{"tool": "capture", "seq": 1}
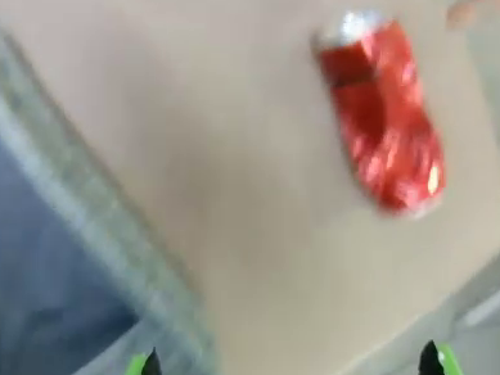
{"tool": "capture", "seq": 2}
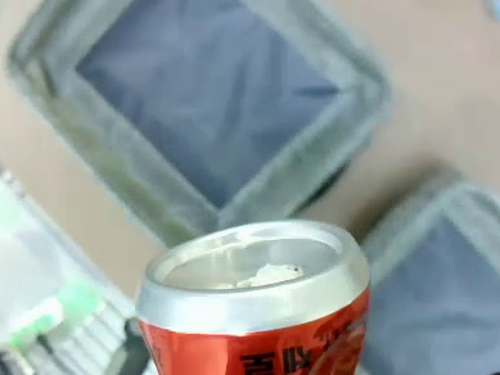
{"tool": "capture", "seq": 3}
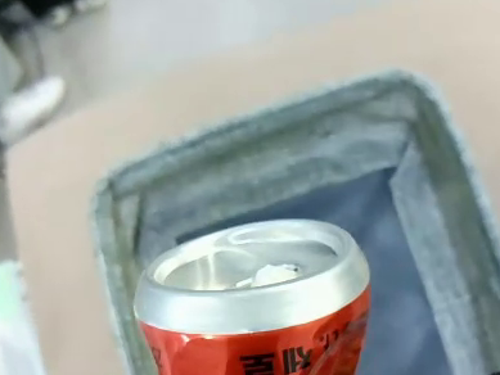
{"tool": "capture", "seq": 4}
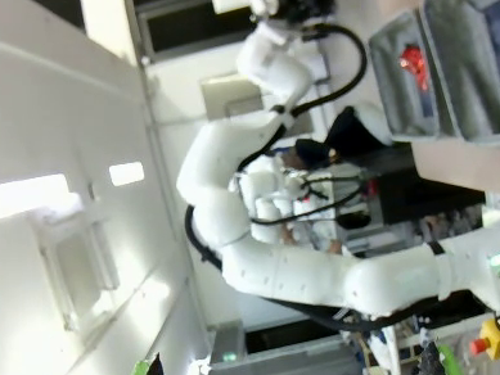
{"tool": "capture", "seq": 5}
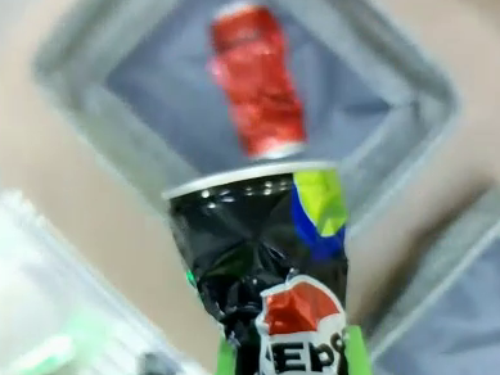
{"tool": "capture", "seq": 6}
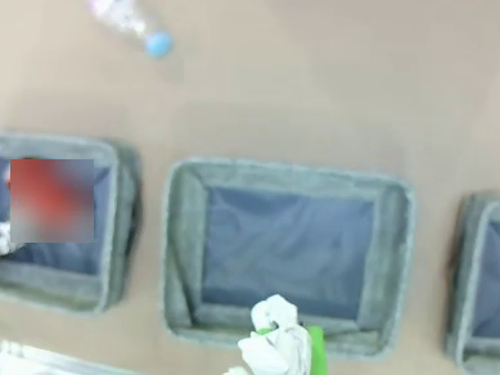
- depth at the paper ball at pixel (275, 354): 12.4 centimetres.
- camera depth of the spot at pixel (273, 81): 60.5 centimetres.
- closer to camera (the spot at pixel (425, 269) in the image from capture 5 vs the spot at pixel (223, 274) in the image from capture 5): The spot at pixel (223, 274) in the image from capture 5.
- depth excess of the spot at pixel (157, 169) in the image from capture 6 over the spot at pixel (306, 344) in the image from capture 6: 49.8 centimetres.
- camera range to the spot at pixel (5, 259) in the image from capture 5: 56.5 centimetres.
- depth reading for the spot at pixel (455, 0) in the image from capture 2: 38.5 centimetres.
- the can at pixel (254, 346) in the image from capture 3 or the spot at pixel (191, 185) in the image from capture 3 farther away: The spot at pixel (191, 185) in the image from capture 3.
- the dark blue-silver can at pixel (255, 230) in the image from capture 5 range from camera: 12.1 centimetres.
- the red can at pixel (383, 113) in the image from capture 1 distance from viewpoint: 28.0 centimetres.
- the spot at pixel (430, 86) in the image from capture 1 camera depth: 33.3 centimetres.
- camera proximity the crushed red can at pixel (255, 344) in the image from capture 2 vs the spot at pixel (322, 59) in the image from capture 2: The crushed red can at pixel (255, 344) in the image from capture 2.
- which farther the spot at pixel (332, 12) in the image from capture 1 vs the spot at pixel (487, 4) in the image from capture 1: The spot at pixel (332, 12) in the image from capture 1.
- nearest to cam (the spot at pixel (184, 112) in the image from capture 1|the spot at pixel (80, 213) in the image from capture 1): The spot at pixel (80, 213) in the image from capture 1.
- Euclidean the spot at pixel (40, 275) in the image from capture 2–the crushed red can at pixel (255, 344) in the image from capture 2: 59.6 centimetres.
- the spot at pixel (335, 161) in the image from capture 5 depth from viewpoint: 39.3 centimetres.
